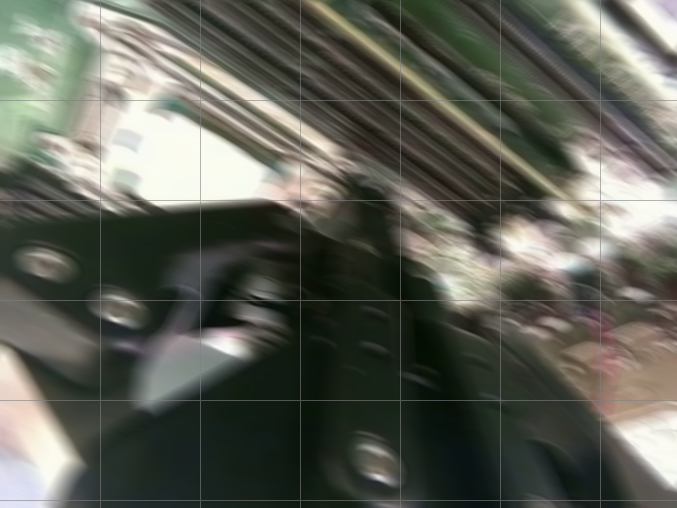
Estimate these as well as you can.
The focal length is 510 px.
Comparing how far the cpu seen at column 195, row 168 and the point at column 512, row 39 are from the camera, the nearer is the point at column 512, row 39.
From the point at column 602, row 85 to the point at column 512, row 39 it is 3.0 cm.
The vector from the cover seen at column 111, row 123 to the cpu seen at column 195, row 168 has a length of 2.8 cm.
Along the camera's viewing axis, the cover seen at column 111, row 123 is 15.3 cm out.
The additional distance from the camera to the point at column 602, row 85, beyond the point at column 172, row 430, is 6.5 cm.
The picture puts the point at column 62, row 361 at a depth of 6.7 cm.
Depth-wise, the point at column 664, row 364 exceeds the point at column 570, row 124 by 3.8 cm.
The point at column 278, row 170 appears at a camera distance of 15.8 cm.
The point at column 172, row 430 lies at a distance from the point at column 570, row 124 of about 12.7 cm.
